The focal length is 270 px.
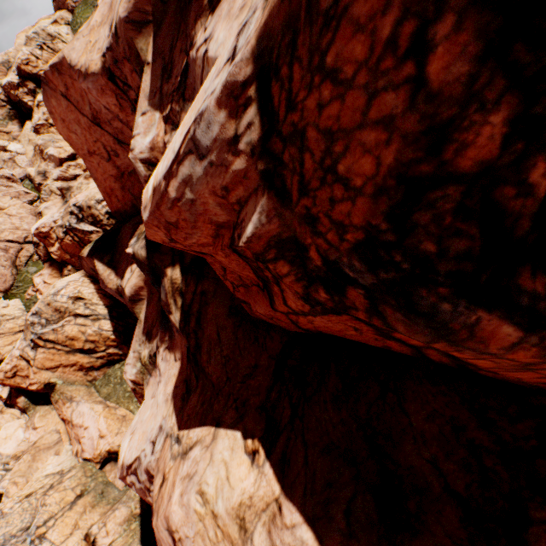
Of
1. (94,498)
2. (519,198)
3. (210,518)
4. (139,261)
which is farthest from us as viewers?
(94,498)

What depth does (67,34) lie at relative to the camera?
153ft

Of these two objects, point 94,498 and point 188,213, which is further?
point 94,498

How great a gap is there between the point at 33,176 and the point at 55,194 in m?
5.83

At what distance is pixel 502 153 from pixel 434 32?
4.76ft

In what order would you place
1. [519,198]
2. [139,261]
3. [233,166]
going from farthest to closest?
[139,261] → [233,166] → [519,198]

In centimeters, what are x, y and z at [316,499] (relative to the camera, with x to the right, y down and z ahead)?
(107, 560, 675)

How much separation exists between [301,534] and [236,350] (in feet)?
19.3

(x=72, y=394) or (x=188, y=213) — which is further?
(x=72, y=394)

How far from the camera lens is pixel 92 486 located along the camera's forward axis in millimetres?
21391

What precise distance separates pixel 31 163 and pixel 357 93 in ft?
180

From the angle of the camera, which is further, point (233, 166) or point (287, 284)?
point (287, 284)

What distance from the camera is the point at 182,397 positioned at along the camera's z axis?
516 inches

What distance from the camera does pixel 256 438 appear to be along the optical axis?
859cm

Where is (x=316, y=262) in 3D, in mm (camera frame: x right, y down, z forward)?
(833, -202, 5176)

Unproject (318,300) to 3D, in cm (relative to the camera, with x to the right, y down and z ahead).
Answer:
(94, 57, 565)

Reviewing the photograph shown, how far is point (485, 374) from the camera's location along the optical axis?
6.36 metres

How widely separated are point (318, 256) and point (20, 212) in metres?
46.2

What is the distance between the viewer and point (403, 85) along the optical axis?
9.02ft

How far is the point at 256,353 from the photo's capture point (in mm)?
10312

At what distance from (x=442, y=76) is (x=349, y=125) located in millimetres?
1064

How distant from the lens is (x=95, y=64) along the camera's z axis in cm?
1550

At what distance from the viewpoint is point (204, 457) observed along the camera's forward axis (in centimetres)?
941
